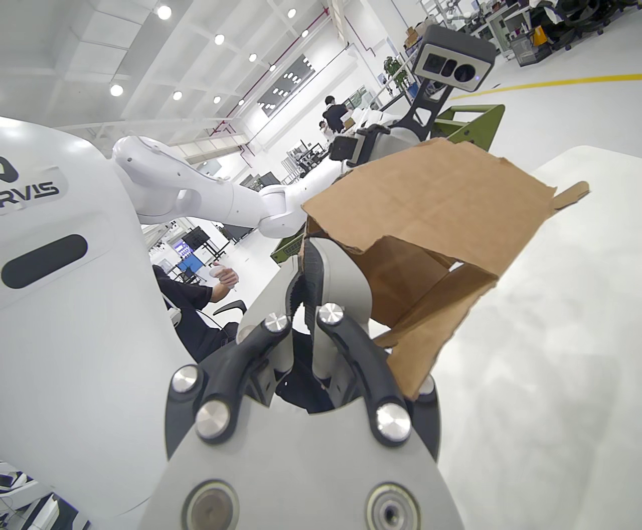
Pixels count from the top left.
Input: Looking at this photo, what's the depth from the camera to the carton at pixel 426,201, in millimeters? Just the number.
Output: 110
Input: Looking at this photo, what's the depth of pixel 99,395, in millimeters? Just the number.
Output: 229
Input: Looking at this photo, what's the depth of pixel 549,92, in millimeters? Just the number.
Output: 2067
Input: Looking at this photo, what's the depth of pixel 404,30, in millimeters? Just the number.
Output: 4826
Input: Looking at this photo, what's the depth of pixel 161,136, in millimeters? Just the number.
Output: 5322
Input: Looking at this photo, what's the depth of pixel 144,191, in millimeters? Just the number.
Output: 378
